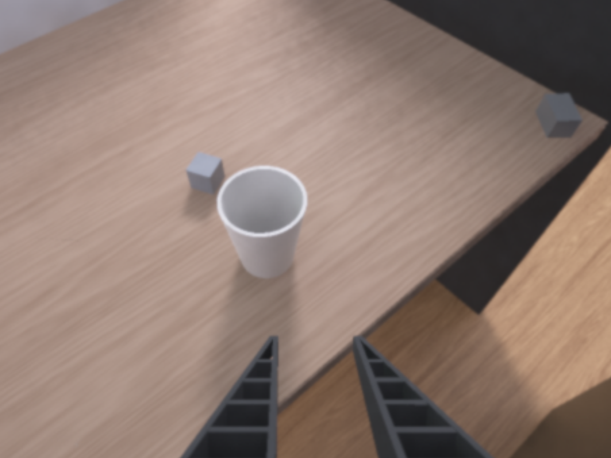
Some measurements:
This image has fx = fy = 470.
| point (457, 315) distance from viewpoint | 46.5 in |
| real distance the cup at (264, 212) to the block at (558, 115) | 14.8 in |
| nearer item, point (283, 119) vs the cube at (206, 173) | the cube at (206, 173) |
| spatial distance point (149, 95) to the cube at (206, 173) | 7.9 in |
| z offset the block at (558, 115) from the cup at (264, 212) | 4.0 in |
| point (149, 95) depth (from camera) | 25.2 in |
